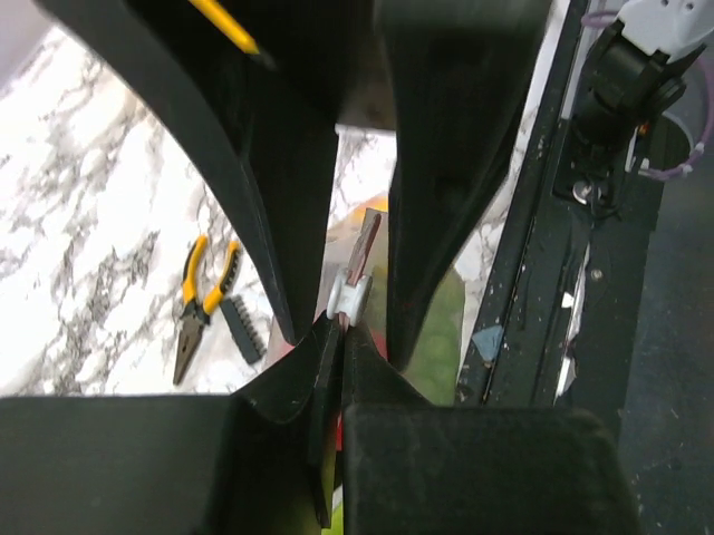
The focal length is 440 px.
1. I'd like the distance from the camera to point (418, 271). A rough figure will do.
112 millimetres from the camera.
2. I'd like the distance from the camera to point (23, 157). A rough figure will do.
566 millimetres from the camera.
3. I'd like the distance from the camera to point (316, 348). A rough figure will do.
107 millimetres from the camera.
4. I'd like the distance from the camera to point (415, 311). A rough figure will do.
123 millimetres from the camera.
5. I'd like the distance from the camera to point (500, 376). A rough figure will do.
436 millimetres from the camera.
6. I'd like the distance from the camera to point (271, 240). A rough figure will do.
122 millimetres from the camera.
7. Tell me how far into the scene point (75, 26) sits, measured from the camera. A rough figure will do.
Its depth is about 74 millimetres.
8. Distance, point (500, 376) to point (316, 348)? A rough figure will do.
That's roughly 372 millimetres.
